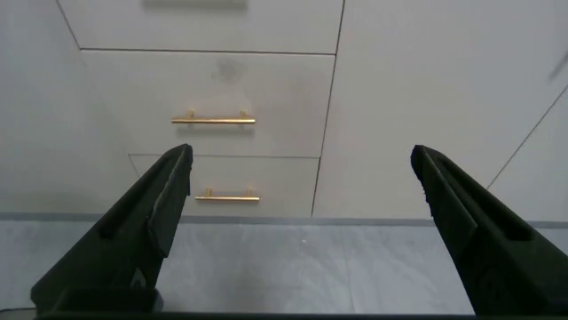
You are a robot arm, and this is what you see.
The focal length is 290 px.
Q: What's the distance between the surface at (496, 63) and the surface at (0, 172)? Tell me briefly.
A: Around 108.3 centimetres.
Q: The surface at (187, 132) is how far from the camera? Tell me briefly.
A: Depth: 60.0 centimetres.
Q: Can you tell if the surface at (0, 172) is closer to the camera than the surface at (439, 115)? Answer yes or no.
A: no
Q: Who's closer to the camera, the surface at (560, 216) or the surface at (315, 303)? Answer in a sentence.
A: The surface at (315, 303) sits closer.
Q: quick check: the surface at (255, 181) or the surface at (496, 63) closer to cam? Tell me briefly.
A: The surface at (496, 63), I think.
